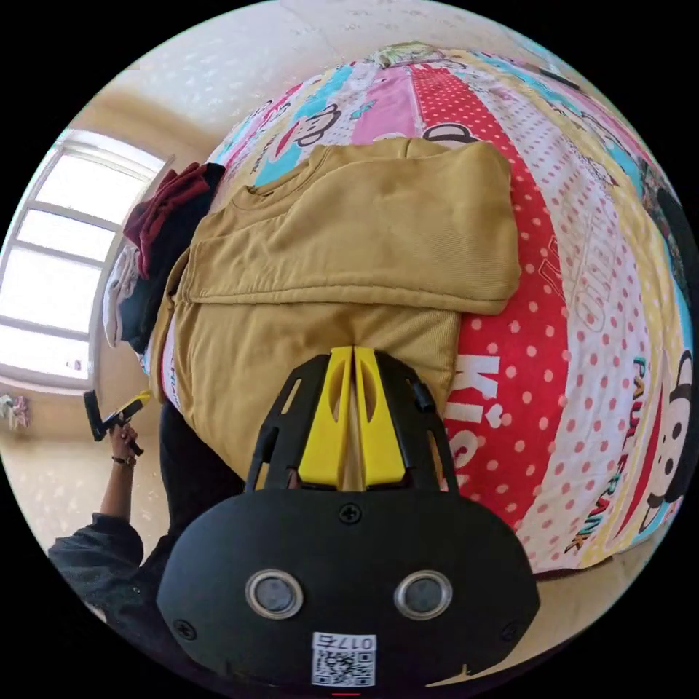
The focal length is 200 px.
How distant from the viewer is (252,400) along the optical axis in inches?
6.84

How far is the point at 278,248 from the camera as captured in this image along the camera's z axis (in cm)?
18.4

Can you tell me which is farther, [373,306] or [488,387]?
[373,306]

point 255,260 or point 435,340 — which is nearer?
point 435,340

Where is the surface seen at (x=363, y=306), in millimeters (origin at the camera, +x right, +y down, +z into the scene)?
(9, -35, 138)

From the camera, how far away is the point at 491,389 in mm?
97

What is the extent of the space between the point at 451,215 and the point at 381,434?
122 millimetres

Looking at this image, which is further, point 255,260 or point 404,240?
point 255,260

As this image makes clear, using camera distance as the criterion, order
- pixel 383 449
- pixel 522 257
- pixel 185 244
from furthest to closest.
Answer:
pixel 185 244
pixel 522 257
pixel 383 449

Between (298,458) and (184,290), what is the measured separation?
34.4 cm

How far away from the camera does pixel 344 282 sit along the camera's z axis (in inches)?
5.55

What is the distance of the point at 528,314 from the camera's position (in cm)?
9.2

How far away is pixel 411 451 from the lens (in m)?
0.065

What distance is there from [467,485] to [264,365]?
177 mm

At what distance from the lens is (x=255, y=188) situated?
0.247m

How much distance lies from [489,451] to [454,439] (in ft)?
0.074

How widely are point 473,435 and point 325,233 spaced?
180mm

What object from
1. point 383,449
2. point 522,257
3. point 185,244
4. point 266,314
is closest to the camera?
point 383,449

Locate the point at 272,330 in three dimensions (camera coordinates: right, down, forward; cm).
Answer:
(-6.9, -2.3, 17.4)

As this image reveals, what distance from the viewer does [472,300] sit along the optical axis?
0.099m

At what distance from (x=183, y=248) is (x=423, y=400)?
1.841 ft

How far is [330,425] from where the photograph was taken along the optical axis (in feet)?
0.245

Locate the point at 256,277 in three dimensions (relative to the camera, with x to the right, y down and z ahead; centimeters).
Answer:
(-10.0, -8.4, 19.5)
